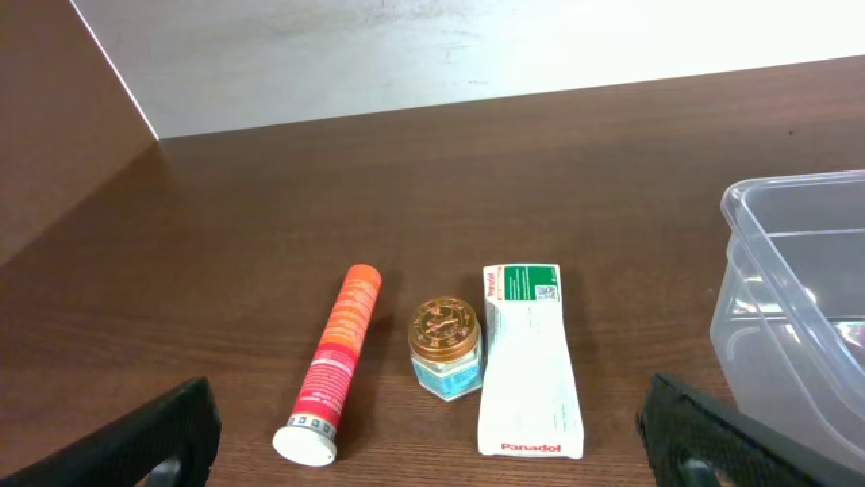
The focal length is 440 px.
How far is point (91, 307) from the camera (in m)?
0.392
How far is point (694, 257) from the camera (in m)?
0.316
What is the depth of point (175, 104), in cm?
64.9
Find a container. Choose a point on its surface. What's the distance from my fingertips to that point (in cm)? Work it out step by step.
Where the fingertips would meet: at (429, 400), depth ≈ 9.5 cm
Container: at (446, 340), depth ≈ 23.7 cm
Forward = object depth - fingertip depth = 23.7 - 9.5 = 14.2 cm
Right of the fingertips ≈ 0.8 cm
Down from the fingertips ≈ 1.8 cm
Total distance = √(forward² + right² + down²) = √(14.2² + 0.8² + 1.8²) = 14.3 cm
